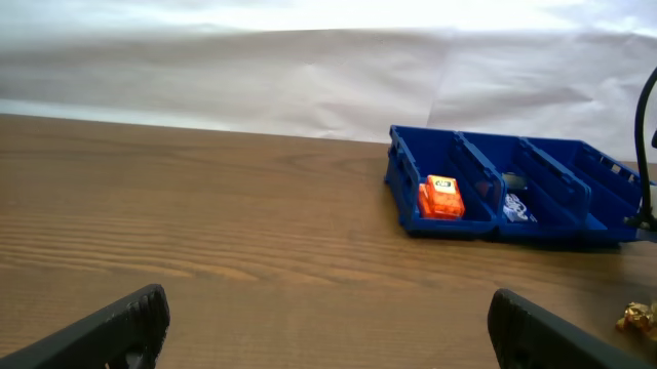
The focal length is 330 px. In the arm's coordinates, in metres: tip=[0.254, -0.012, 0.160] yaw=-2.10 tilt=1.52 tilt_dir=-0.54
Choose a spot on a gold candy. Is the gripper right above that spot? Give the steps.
Gold candy: at (635, 315)
Where the gripper would land: below the image
Gap right in the image ≈ 0.301 m
Gap up in the image ≈ 0.159 m
Image right, in the arm's axes = (cos(yaw), sin(yaw)) = (cos(-2.10), sin(-2.10)) = (-0.505, -0.863)
Image up, in the arm's axes = (-sin(yaw), cos(yaw)) = (0.863, -0.505)
Move = gap right * image right + gap up * image up = 0.301 * (-0.505, -0.863) + 0.159 * (0.863, -0.505) = (-0.015, -0.340) m
Target = tip + move = (0.254, -0.012) + (-0.015, -0.340) = (0.239, -0.352) m
Distance to move = sqrt((-0.015)^2 + (-0.340)^2) = 0.340 m
Lined up (within 0.02 m)? 0.340 >= 0.02, so no
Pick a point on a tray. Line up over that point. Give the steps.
Tray: at (412, 195)
Where the gripper would land: below the image
Gap right in the image ≈ 0.099 m
Gap up in the image ≈ 0.262 m
Image right, in the arm's axes = (cos(yaw), sin(yaw)) = (cos(-2.10), sin(-2.10)) = (-0.505, -0.863)
Image up, in the arm's axes = (-sin(yaw), cos(yaw)) = (0.863, -0.505)
Move = gap right * image right + gap up * image up = 0.099 * (-0.505, -0.863) + 0.262 * (0.863, -0.505) = (0.176, -0.218) m
Target = tip + move = (0.254, -0.012) + (0.176, -0.218) = (0.430, -0.230) m
Distance to move = sqrt(0.176^2 + (-0.218)^2) = 0.280 m
Lined up before the move (within 0.02 m)? 0.280 >= 0.02, so no
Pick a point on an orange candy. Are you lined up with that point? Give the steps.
Orange candy: at (442, 197)
Where the gripper would land: below the image
Gap right in the image ≈ 0.140 m
Gap up in the image ≈ 0.275 m
Image right, in the arm's axes = (cos(yaw), sin(yaw)) = (cos(-2.10), sin(-2.10)) = (-0.505, -0.863)
Image up, in the arm's axes = (-sin(yaw), cos(yaw)) = (0.863, -0.505)
Move = gap right * image right + gap up * image up = 0.140 * (-0.505, -0.863) + 0.275 * (0.863, -0.505) = (0.167, -0.260) m
Target = tip + move = (0.254, -0.012) + (0.167, -0.260) = (0.421, -0.272) m
Distance to move = sqrt(0.167^2 + (-0.260)^2) = 0.309 m
Lined up (within 0.02 m)? 0.309 >= 0.02, so no
